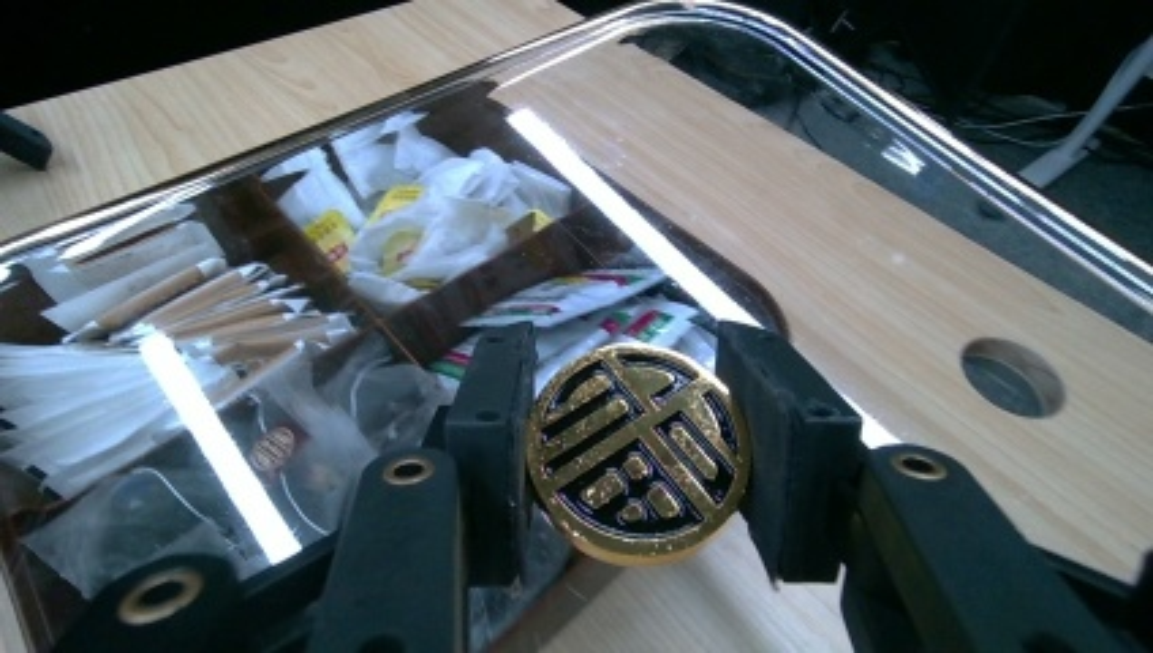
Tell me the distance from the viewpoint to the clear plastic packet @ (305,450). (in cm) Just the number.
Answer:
19.3
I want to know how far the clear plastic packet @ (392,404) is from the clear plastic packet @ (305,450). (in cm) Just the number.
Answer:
3.2
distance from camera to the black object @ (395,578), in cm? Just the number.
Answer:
6.3
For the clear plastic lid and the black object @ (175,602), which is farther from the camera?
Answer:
clear plastic lid
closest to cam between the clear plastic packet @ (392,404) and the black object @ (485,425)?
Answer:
black object
